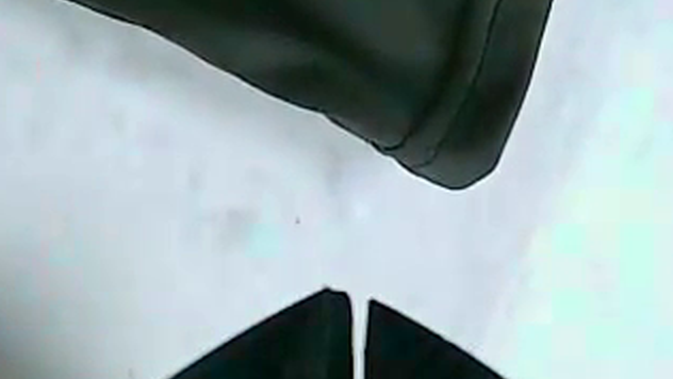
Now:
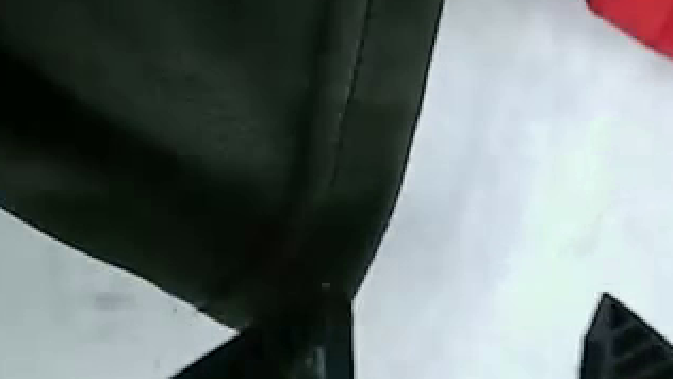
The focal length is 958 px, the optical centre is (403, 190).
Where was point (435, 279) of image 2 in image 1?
[526, 183]
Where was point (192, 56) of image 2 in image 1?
out of view
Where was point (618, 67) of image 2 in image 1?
out of view
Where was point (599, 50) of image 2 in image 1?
out of view
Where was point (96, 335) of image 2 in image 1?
[225, 250]
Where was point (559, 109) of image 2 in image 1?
[636, 31]
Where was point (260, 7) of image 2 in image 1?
out of view
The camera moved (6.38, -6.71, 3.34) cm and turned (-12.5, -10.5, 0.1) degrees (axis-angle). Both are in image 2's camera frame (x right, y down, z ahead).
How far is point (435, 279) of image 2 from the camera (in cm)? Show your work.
Same point in image 1: (526, 183)
Lens distortion: small
With the camera's turn undone = (526, 183) rotated by (12.5, 10.5, -0.1) degrees = (717, -36)
Shift in y = -36 - 279 = -315 px
Pixels from centre = -36 - 190 = -226 px
Depth = (focal length * move down - pixels from centre * move ahead) / shift = (958 * (-6.71) - (-226) * 3.34) / (-315) = (-6428.18 - (-754.84)) / (-315) = -5673.34 / (-315) = 18.0 cm
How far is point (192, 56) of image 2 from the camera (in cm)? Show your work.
Same point in image 1: out of view, so can't triangulate
Depth by eye ~ 15.2 cm
